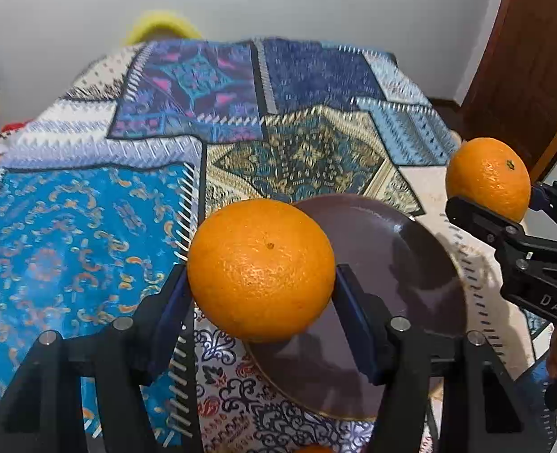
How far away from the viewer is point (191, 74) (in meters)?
0.349

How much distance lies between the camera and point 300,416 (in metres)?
0.156

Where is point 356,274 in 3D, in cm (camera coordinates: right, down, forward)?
(6.5, 4.1, 22.2)

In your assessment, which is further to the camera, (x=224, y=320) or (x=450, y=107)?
(x=450, y=107)

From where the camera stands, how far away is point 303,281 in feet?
0.316

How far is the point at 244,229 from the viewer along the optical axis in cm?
10.1

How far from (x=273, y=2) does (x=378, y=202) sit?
3.668ft

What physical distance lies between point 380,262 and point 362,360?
0.164m

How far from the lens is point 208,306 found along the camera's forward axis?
96 mm

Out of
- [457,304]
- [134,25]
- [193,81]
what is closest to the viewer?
[457,304]

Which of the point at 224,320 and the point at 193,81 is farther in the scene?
the point at 193,81

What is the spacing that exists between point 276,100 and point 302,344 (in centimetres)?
32.1

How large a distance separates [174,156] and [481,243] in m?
0.362

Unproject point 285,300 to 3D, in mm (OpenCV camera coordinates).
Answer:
(2, 26, 93)

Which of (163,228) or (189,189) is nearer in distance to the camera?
(163,228)

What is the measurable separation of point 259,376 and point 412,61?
1.817 meters

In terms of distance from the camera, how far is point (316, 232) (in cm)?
11.1

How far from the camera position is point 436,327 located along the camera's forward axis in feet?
0.626

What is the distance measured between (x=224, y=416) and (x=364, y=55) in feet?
1.869

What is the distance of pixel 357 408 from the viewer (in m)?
0.144

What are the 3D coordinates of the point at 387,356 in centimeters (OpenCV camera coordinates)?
(3.1, 3.8, 6.9)

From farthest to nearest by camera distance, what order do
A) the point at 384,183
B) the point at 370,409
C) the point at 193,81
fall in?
the point at 193,81
the point at 384,183
the point at 370,409

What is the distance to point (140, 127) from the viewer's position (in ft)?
0.926
